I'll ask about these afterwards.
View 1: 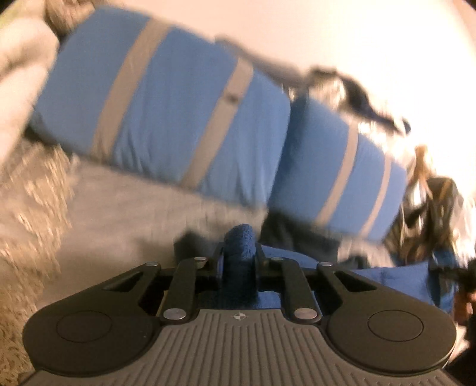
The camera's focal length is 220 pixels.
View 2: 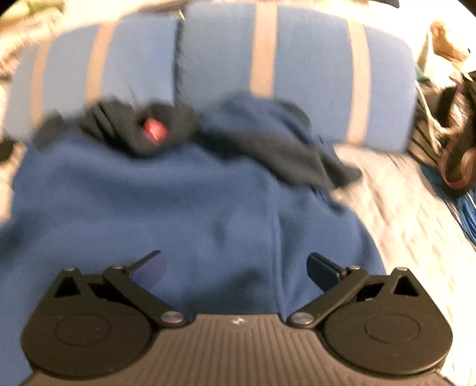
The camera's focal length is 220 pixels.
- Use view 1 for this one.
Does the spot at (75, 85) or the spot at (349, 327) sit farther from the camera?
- The spot at (75, 85)
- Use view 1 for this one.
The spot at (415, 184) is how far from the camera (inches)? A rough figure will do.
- ~30 inches
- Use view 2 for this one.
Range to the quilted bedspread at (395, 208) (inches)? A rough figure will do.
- ~12 inches
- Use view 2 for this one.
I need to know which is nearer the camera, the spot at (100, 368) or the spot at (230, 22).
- The spot at (100, 368)
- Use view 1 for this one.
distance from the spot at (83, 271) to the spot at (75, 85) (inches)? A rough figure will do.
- ~12 inches
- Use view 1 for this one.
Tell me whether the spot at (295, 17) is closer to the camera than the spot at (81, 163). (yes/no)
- No
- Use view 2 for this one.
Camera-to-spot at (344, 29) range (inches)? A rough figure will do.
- ~13 inches
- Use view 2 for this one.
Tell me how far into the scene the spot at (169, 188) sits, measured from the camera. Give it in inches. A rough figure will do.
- ~10 inches
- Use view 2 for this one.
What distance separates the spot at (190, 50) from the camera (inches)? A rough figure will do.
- ~15 inches
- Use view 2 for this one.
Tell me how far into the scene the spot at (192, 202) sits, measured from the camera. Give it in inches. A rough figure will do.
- ~10 inches
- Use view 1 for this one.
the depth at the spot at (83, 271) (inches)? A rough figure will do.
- ~8 inches
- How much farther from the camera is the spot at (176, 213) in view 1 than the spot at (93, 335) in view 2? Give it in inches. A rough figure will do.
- 14 inches
